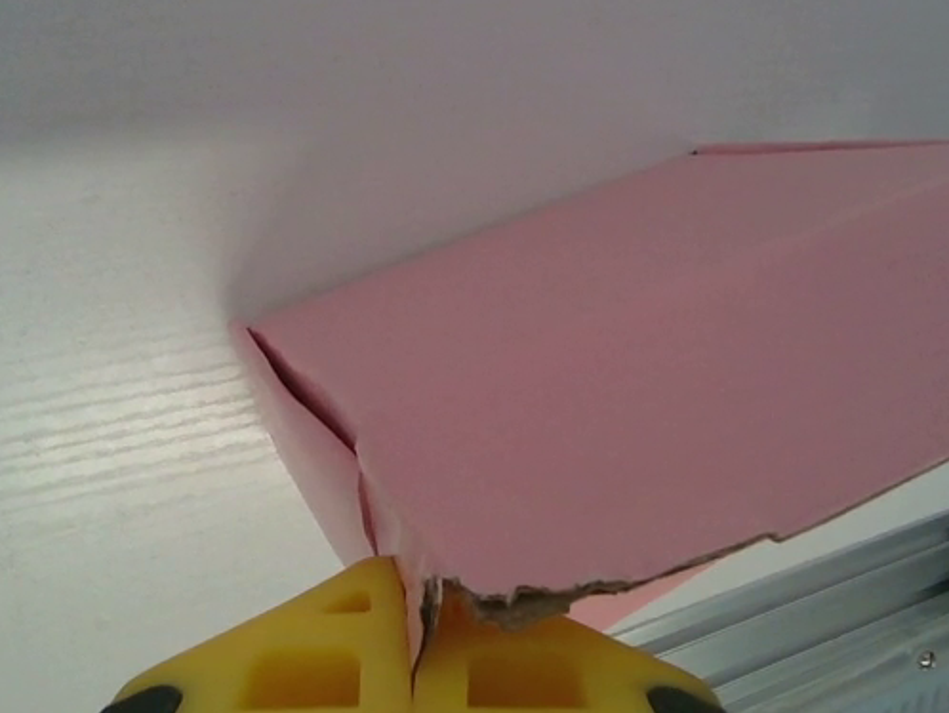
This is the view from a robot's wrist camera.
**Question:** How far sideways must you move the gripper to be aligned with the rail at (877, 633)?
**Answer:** Right: 22.3 cm.

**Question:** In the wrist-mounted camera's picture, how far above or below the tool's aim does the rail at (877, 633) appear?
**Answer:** Down: 22.3 cm.

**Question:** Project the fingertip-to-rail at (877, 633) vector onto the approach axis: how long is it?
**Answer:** 19.5 cm.

